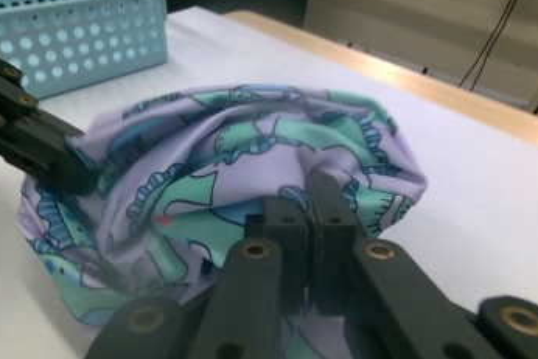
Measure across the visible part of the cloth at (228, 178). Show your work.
True span: about 15.4 cm
Opposite edges: (31, 245), (393, 123)
Span in pixels = sqrt((393 - 31)^2 + (245 - 123)^2) = 382 px
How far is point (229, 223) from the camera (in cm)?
9.7
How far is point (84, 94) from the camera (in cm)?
33.7
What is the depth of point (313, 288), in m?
0.081
